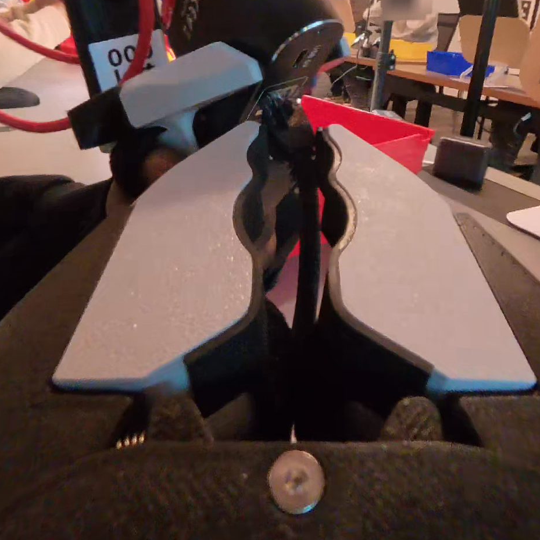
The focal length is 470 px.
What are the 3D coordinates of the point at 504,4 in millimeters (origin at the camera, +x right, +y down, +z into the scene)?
(989, -1112, 1711)

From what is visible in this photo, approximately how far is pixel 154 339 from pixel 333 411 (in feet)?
0.194

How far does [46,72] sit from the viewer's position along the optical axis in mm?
1131

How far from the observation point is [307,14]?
0.104m

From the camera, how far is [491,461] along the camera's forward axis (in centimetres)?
5.7

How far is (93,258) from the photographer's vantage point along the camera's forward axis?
0.086 meters

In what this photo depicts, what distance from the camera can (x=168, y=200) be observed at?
3.81 inches

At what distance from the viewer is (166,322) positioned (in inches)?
3.01

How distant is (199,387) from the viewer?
0.074m

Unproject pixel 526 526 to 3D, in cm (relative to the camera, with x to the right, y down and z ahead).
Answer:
(2.6, 2.4, 5.3)

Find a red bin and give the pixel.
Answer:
(378,132)

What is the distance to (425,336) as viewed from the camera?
7.3cm

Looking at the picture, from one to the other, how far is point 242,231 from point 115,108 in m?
0.093

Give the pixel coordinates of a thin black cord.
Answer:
(305, 235)
